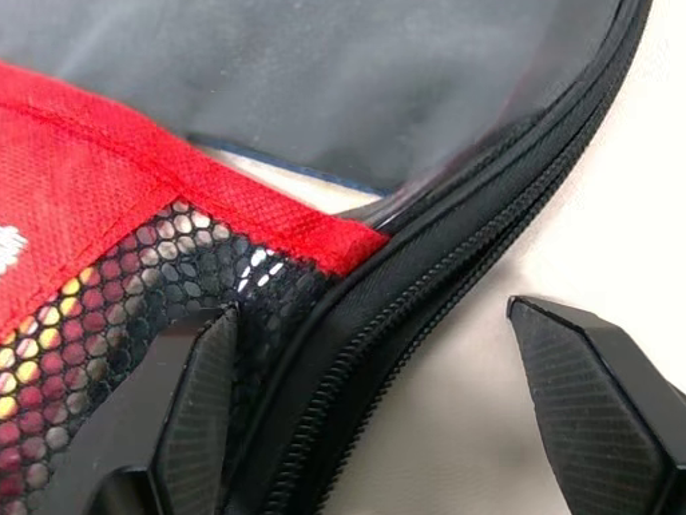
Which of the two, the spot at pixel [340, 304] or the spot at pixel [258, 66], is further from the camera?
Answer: The spot at pixel [258, 66].
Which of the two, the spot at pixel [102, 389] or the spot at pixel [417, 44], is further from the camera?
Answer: The spot at pixel [417, 44].
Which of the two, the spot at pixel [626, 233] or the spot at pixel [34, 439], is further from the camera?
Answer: The spot at pixel [626, 233].
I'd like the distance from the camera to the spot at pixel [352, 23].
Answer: 4.9 inches.
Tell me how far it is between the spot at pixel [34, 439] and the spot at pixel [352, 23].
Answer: 4.3 inches.
